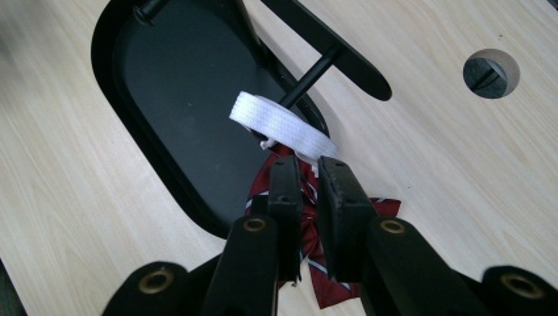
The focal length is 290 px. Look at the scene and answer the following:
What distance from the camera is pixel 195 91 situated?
30.2 cm

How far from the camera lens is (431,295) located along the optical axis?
0.048 m

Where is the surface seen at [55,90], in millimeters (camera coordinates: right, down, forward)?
(-255, -77, 325)

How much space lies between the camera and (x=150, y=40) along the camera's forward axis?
315 mm

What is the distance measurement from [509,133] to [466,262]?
12.4 cm

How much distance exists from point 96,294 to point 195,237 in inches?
4.69

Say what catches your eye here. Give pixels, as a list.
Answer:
- dark red bow tie (329, 285)

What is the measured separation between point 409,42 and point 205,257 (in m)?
0.293

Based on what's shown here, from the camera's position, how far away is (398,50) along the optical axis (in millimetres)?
283

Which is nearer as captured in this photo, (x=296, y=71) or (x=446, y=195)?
(x=446, y=195)

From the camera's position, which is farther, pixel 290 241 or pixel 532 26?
pixel 532 26

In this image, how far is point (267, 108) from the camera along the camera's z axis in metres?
0.099

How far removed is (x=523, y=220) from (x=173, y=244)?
0.325 meters

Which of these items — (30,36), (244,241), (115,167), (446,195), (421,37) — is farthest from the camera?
(30,36)

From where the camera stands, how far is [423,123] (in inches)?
10.68

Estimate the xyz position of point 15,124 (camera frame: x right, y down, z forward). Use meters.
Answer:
(-0.302, -0.038, 0.326)

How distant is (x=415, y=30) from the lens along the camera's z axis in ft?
0.928

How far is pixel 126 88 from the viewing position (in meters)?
0.313
